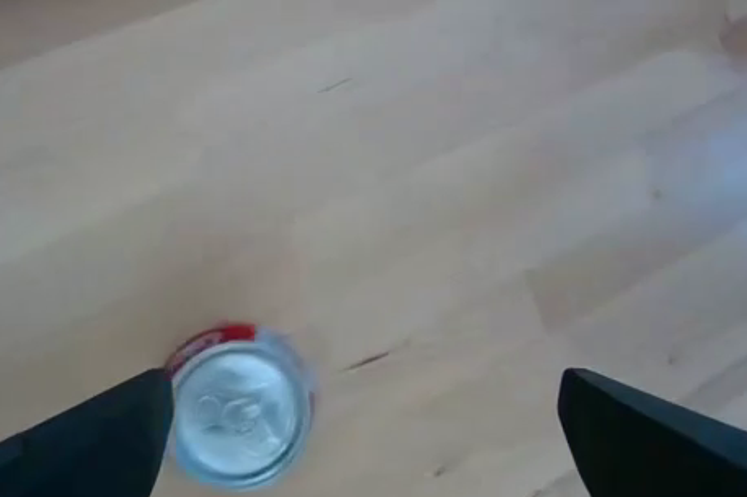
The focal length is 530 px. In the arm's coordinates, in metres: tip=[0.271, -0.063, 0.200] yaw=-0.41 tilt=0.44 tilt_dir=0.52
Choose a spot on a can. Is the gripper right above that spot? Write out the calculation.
Can: at (243, 382)
Going straight down, the gripper lands at: (276, 350)
Gap right in the picture ≈ -0.012 m
Gap up in the picture ≈ -0.012 m
Picture right, in the arm's axes = (cos(yaw), sin(yaw)) = (cos(-0.41), sin(-0.41)) = (0.917, -0.399)
Picture up, in the arm's axes = (-sin(yaw), cos(yaw)) = (0.399, 0.917)
Move = gap right × picture right + gap up × picture up = -0.012 × (0.917, -0.399) + (-0.012) × (0.399, 0.917) = (-0.016, -0.006) m
Target = tip + move = (0.271, -0.063) + (-0.016, -0.006) = (0.255, -0.069) m
Distance to move = √((-0.016)² + (-0.006)²) = 0.017 m
Lined up (within 0.02 m)? 0.017 < 0.02, so yes
